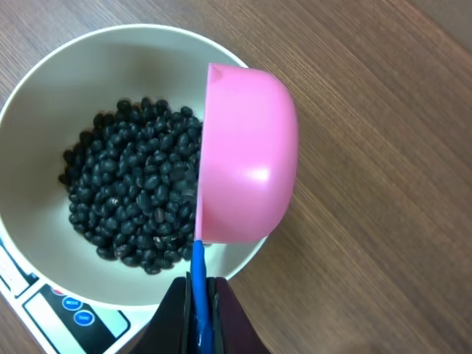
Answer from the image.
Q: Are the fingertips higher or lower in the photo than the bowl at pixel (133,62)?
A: lower
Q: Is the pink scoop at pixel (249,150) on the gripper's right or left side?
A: right
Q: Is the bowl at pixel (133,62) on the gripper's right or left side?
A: left
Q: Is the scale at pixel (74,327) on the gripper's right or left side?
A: left
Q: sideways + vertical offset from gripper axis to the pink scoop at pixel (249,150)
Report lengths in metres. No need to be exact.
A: 0.01 metres to the right, 0.04 metres up
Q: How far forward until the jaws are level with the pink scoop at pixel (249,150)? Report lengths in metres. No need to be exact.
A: 0.02 metres
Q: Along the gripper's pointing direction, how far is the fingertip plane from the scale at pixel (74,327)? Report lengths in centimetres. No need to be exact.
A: 9 centimetres
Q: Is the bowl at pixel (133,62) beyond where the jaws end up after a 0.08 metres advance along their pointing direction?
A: yes
